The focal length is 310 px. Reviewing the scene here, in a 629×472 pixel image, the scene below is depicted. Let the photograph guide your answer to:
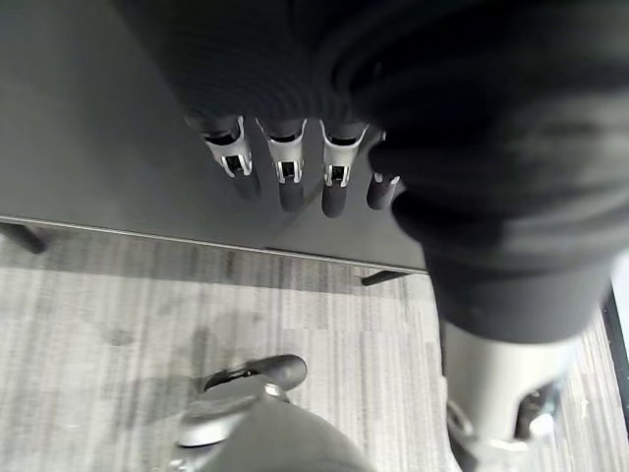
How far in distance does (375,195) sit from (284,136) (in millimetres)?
55

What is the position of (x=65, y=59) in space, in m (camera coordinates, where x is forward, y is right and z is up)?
(0.152, -0.126, 0.096)

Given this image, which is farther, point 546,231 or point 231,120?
point 231,120

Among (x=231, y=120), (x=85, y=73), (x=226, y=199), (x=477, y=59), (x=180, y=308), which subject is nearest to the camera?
(x=477, y=59)

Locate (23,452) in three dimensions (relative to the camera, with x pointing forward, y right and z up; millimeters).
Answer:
(428, -420, -279)

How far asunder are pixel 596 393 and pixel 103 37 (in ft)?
5.029

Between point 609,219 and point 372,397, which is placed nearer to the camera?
point 609,219

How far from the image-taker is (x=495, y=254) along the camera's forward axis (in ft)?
0.206

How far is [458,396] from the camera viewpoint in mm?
97

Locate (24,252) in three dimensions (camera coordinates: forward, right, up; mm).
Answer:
(487, -468, 4)

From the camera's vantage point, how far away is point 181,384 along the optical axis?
20.98 inches

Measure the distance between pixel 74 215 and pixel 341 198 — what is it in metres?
0.308

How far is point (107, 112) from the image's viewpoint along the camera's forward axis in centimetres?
18.8

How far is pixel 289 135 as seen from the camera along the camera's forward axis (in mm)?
132

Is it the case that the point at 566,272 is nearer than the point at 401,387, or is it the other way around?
the point at 566,272

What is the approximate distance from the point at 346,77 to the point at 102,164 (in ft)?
0.822

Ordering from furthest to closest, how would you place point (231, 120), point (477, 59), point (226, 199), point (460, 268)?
1. point (226, 199)
2. point (231, 120)
3. point (460, 268)
4. point (477, 59)

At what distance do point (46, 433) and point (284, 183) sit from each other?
0.559 meters

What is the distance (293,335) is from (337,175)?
537 mm

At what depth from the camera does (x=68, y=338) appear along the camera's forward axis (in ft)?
1.588

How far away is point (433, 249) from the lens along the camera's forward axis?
0.074 m

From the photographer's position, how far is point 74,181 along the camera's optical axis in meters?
0.263

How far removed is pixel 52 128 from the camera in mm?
200
